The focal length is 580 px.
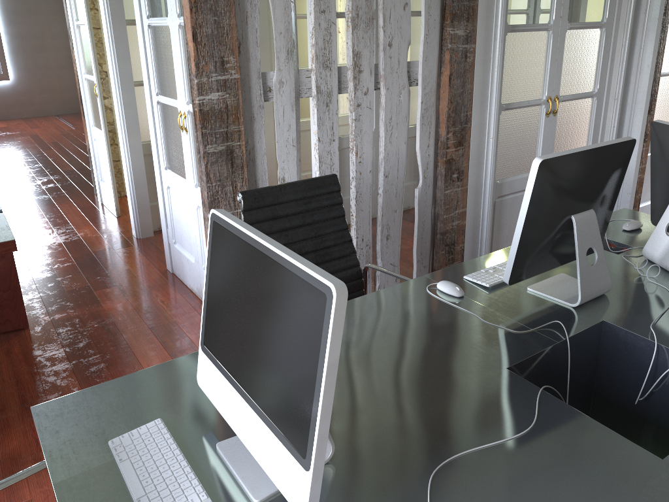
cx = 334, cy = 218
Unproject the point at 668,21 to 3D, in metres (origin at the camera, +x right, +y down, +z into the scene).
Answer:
(2.11, -1.24, 3.65)

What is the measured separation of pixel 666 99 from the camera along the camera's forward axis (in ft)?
13.6

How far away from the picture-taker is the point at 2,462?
2.24 metres

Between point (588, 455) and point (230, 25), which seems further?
point (230, 25)

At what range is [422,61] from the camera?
2.76 metres

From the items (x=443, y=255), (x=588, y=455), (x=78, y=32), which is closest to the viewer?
(x=588, y=455)

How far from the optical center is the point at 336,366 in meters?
0.90

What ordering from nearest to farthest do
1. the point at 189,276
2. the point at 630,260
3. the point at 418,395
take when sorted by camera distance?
the point at 418,395 → the point at 630,260 → the point at 189,276

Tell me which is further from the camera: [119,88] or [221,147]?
[119,88]

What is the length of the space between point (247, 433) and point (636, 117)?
11.5 ft

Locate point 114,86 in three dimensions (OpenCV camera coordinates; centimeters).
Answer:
(-157, -95, 414)

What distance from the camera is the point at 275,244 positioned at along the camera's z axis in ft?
3.38

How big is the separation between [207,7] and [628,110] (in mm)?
2872

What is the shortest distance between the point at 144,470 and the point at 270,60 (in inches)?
164

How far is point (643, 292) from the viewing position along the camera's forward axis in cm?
188

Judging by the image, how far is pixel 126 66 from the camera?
4.13 metres

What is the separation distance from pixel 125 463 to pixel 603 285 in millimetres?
1457

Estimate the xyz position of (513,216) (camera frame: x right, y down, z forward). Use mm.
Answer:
(1076, -12, 3483)

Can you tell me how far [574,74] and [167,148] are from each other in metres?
2.49

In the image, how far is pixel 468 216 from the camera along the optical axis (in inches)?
125

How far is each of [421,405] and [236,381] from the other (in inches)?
18.1

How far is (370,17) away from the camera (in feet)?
8.28

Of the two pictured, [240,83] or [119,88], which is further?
[119,88]
